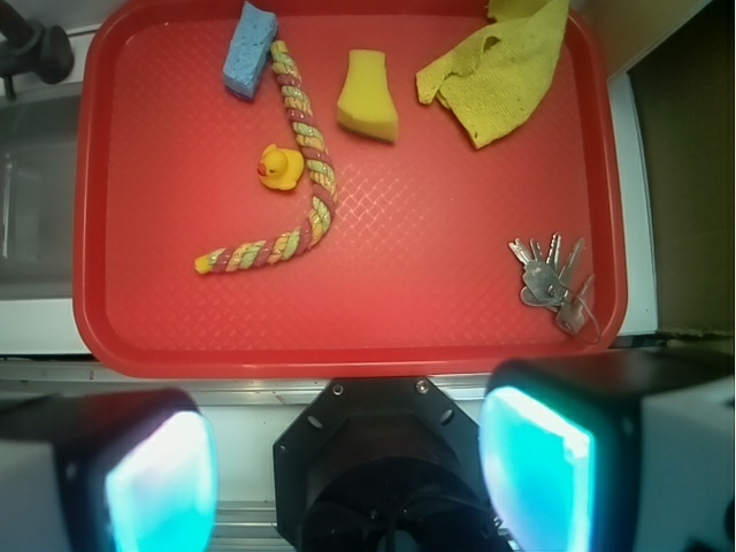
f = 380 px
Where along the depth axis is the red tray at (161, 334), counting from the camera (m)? 0.280 m
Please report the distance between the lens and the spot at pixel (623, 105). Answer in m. 0.304 m
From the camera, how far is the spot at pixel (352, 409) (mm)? 266 mm
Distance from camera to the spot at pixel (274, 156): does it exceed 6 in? yes
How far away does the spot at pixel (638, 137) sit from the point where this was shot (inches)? 11.9 in
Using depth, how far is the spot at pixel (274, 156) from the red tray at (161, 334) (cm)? 15.5 cm
